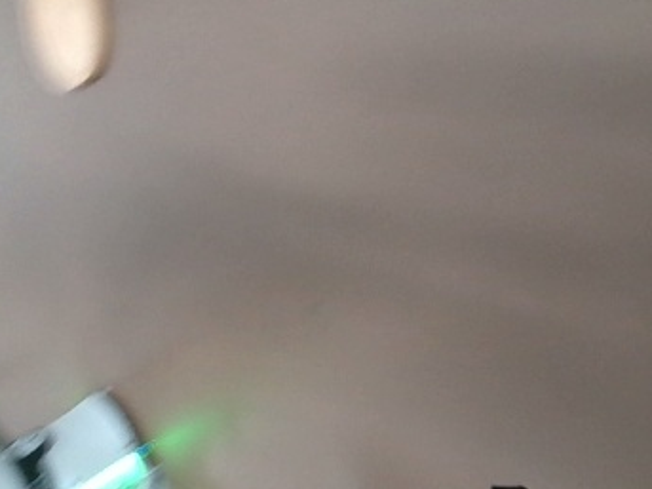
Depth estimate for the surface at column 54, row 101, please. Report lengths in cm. ~78.9 centimeters
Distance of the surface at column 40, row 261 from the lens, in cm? ~93.0 centimeters
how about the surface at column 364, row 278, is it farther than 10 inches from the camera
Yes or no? yes
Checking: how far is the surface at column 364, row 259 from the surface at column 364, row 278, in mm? ~16 millimeters
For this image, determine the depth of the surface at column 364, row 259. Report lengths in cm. ~53.1 centimeters
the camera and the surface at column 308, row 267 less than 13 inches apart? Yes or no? no
